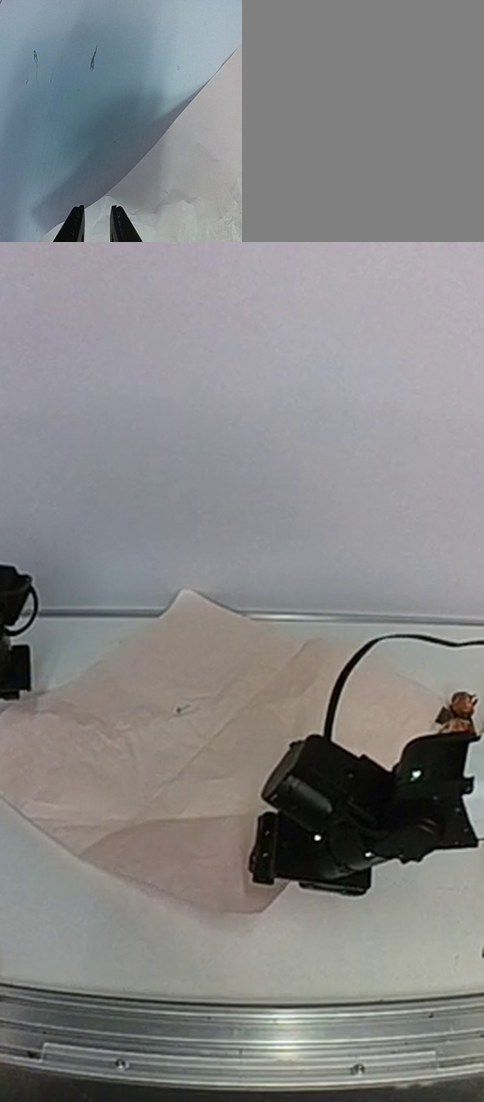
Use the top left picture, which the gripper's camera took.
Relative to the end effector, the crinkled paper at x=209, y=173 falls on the right.
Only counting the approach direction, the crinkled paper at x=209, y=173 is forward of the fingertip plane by 0.05 m.
